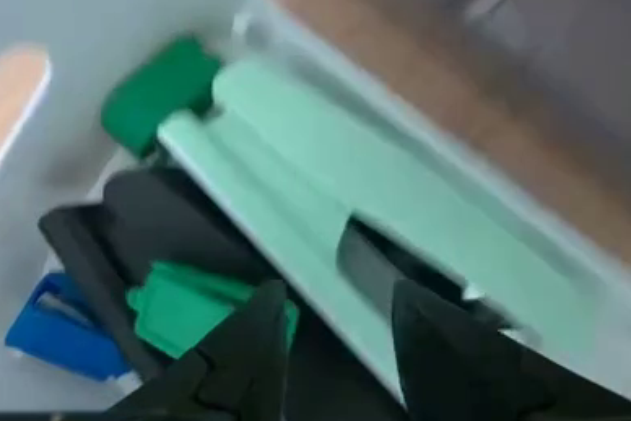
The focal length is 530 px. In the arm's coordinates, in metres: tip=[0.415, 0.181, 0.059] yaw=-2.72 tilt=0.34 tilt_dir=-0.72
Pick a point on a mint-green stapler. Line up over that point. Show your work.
Mint-green stapler: at (381, 218)
Going straight down, the gripper lands at: (340, 282)
Offset right in the picture ≈ 0.009 m
Offset up in the picture ≈ 0.016 m
Picture right, in the arm's axes = (cos(yaw), sin(yaw)) = (cos(-2.72), sin(-2.72)) = (-0.912, -0.409)
Picture up, in the arm's axes = (-sin(yaw), cos(yaw)) = (0.409, -0.912)
Move = offset right × picture right + offset up × picture up = 0.009 × (-0.912, -0.409) + 0.016 × (0.409, -0.912) = (-0.002, -0.018) m
Goal = tip + move = (0.415, 0.181) + (-0.002, -0.018) = (0.413, 0.163) m
Length of the move = √((-0.002)² + (-0.018)²) = 0.018 m
Lined up already (within 0.02 m)? 0.018 < 0.02, so yes
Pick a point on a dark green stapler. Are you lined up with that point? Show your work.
Dark green stapler: at (169, 299)
Going straight down, the gripper lands at: (340, 282)
Offset right in the picture ≈ -0.041 m
Offset up in the picture ≈ -0.004 m
Picture right, in the arm's axes = (cos(yaw), sin(yaw)) = (cos(-2.72), sin(-2.72)) = (-0.912, -0.409)
Picture up, in the arm's axes = (-sin(yaw), cos(yaw)) = (0.409, -0.912)
Move = offset right × picture right + offset up × picture up = -0.041 × (-0.912, -0.409) + (-0.004) × (0.409, -0.912) = (0.036, 0.020) m
Goal = tip + move = (0.415, 0.181) + (0.036, 0.020) = (0.451, 0.201) m
Length of the move = √(0.036² + 0.020²) = 0.041 m
Lined up (within 0.02 m)? 0.041 ≥ 0.02, so no
